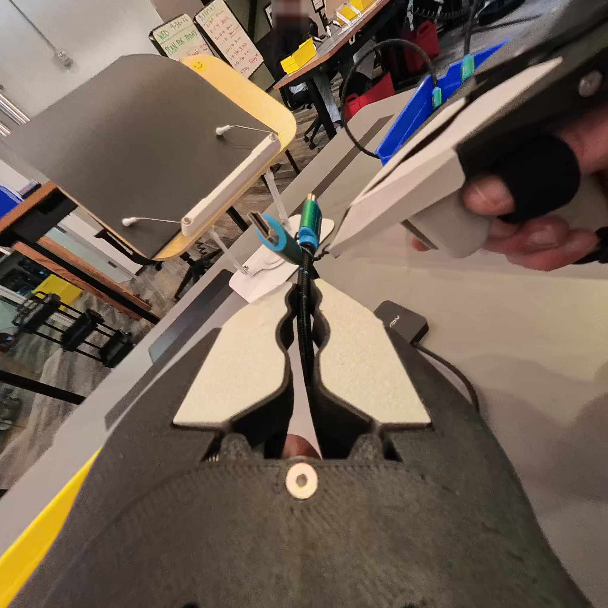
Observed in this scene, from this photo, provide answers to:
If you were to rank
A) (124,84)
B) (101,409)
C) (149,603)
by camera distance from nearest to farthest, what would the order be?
(149,603) < (124,84) < (101,409)

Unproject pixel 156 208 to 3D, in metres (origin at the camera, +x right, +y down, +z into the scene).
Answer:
(-0.215, -0.140, 0.372)

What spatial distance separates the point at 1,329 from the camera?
3.628 metres

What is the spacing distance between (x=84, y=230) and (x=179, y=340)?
11.985ft

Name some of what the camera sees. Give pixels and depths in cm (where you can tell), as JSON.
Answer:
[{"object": "small black switch", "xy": [403, 320], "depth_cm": 28.2}, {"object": "braided black HDMI cables", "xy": [304, 329]}]

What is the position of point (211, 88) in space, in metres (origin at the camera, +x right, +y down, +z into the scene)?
(-0.156, -0.361, 0.428)

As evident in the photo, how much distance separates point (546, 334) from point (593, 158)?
178 mm

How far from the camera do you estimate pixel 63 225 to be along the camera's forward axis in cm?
299.6

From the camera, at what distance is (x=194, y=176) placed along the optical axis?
38.8 centimetres

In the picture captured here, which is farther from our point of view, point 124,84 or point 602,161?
point 124,84

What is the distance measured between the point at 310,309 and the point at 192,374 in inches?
2.42

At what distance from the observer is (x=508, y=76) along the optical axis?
11.3 centimetres

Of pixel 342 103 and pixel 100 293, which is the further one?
pixel 100 293

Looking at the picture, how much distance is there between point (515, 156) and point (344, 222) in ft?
0.225

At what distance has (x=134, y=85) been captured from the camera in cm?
43.7

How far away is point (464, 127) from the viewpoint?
0.326ft

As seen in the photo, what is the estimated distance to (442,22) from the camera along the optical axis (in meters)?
2.992

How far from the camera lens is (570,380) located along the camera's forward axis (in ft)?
0.637
